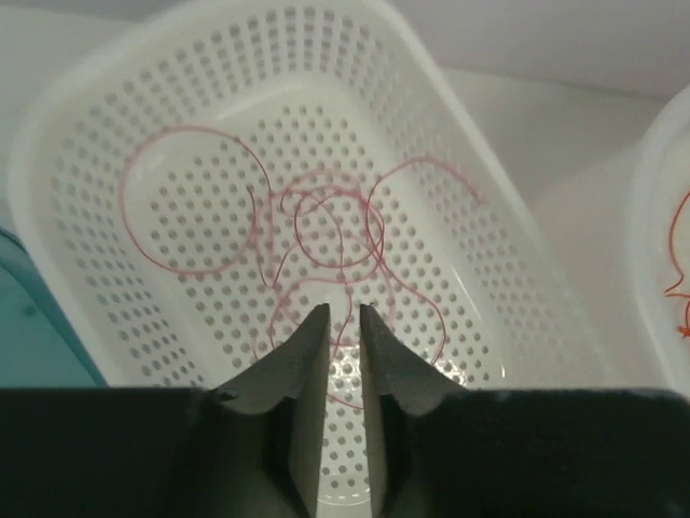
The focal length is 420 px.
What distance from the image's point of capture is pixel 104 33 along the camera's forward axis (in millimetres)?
306

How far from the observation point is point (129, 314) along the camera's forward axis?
251mm

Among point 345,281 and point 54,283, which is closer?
point 54,283

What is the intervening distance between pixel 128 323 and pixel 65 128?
0.11 m

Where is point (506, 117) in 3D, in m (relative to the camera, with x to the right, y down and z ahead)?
(0.128, -0.120, 0.339)

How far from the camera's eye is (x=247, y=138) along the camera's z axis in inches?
12.17

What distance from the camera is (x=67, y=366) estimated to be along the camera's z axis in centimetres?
29.6

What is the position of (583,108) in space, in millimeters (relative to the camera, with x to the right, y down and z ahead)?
(194, -129, 343)

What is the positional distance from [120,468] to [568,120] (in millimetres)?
392

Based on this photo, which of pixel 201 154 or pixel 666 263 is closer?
pixel 201 154

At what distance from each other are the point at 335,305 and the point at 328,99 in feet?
0.50

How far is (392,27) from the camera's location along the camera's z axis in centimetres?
24.3

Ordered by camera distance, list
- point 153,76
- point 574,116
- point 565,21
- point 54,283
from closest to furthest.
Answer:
point 54,283 → point 153,76 → point 565,21 → point 574,116

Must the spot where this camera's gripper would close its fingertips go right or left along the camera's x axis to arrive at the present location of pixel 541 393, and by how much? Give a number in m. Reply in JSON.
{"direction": "right", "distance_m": 0.017}

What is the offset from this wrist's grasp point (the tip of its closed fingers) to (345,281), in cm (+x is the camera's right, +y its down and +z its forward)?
(0.0, -0.6, 16.5)

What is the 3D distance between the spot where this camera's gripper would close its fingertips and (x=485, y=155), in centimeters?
15.0

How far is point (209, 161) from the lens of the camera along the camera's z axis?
306mm

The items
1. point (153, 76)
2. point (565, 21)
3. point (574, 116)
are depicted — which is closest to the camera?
point (153, 76)

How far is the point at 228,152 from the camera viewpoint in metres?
0.31

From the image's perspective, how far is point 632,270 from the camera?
0.19 metres

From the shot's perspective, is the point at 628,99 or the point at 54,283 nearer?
the point at 54,283

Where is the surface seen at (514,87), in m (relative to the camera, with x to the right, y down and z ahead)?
(0.136, -0.144, 0.341)

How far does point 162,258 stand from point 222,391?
0.822 ft

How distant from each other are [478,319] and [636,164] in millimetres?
162

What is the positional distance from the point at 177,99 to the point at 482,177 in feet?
0.66

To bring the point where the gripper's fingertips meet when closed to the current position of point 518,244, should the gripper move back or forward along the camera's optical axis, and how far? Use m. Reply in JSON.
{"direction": "forward", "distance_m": 0.111}

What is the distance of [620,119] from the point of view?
34.5cm
